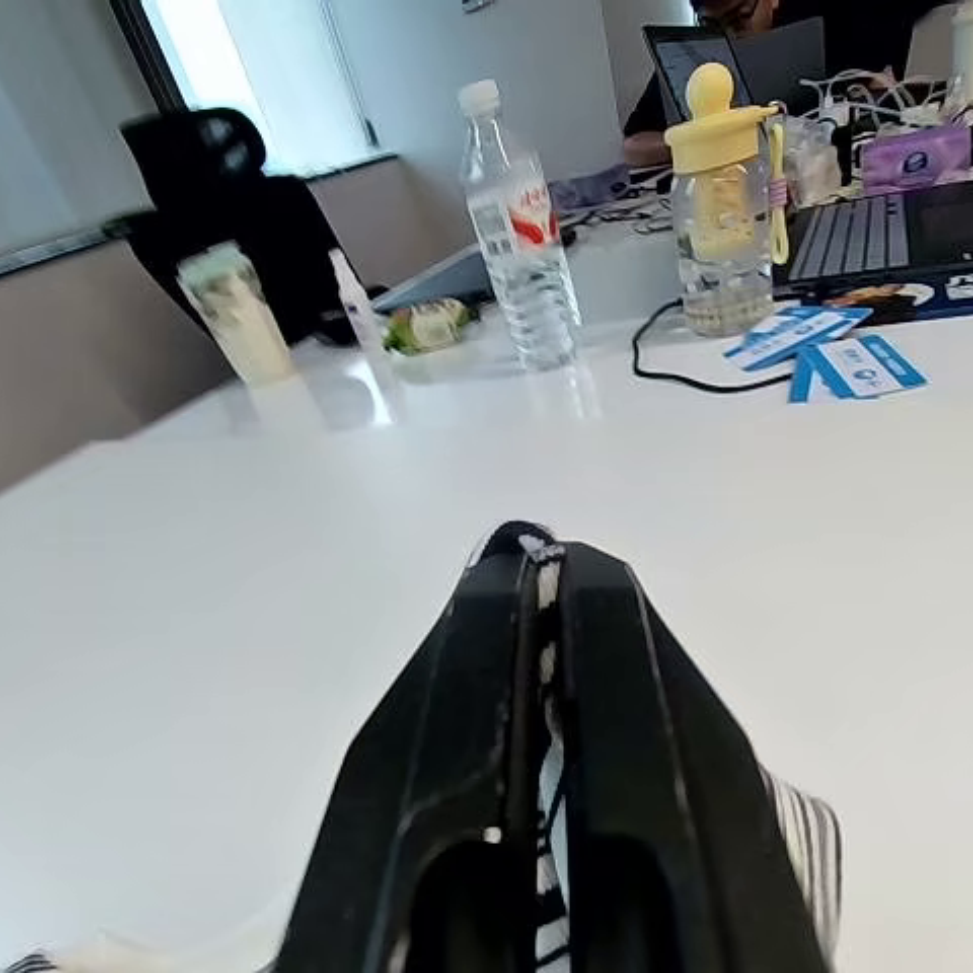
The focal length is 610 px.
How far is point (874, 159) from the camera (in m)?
0.85
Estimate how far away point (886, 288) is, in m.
0.56
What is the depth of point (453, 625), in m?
0.07
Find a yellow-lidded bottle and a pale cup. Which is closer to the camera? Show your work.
Yellow-lidded bottle: at (720, 205), depth ≈ 51.3 cm
Pale cup: at (236, 309), depth ≈ 78.9 cm
Comparison: 51.3 < 78.9
Closer: yellow-lidded bottle
